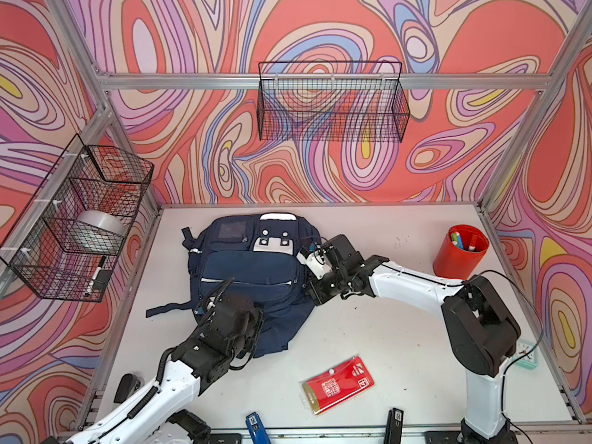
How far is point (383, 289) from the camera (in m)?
0.669
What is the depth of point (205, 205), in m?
1.274
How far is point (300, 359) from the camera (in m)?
0.883
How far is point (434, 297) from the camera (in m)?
0.559
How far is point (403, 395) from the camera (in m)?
0.835
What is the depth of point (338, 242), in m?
0.756
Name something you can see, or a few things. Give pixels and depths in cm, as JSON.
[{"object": "black stapler", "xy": [394, 426], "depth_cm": 75.0}, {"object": "blue stapler", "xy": [253, 422], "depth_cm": 75.2}]
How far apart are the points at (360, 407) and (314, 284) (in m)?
0.308
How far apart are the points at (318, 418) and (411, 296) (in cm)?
39.5
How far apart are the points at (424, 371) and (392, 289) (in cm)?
35.0
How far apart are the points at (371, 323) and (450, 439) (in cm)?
31.3
